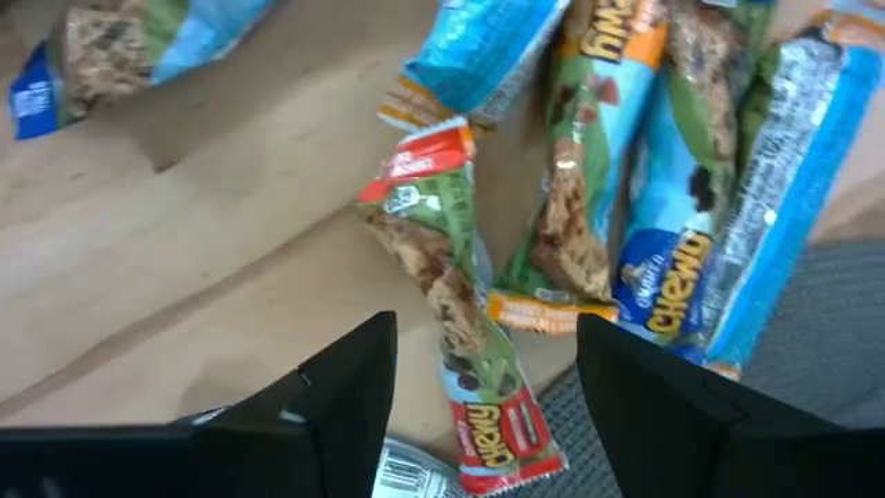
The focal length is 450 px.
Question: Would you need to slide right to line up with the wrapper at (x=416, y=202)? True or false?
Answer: false

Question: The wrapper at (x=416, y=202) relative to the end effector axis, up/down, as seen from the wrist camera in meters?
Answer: 0.025 m up

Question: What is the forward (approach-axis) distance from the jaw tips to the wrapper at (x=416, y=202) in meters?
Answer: 0.029 m

